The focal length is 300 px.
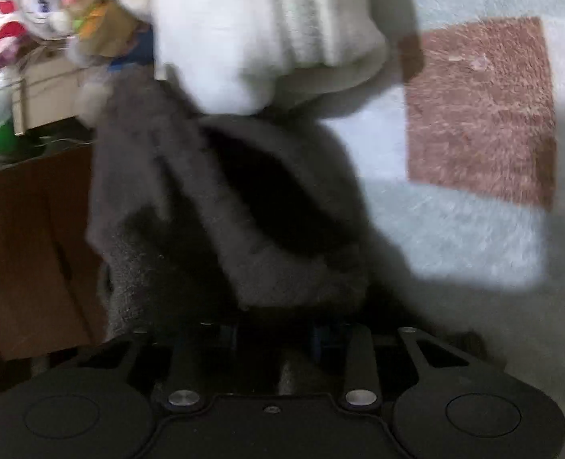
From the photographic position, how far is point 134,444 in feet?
0.127

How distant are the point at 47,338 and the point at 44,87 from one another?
544 millimetres

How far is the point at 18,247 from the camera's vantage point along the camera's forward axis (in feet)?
1.005

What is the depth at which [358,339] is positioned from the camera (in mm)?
83

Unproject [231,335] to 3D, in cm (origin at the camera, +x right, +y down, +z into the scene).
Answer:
(-1.6, 3.4, 8.9)

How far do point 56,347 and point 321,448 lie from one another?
50.7 centimetres

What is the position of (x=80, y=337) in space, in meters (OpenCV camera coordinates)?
(-0.326, 0.170, 0.371)

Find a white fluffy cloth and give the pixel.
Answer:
(255, 33)

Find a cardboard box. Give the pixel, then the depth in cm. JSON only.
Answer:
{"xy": [15, 245], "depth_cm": 30.3}

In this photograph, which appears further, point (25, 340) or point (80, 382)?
point (25, 340)

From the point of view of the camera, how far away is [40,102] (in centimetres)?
45.6

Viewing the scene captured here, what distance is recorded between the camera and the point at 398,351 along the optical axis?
0.254 feet

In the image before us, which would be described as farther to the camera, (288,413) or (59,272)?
(59,272)

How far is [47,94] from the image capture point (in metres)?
0.459

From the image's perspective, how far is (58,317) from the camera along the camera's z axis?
1.143 ft

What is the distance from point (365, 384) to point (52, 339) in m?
0.502

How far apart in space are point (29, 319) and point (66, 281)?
101 millimetres

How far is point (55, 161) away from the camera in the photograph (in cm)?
32.8

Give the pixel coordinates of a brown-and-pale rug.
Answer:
(476, 105)
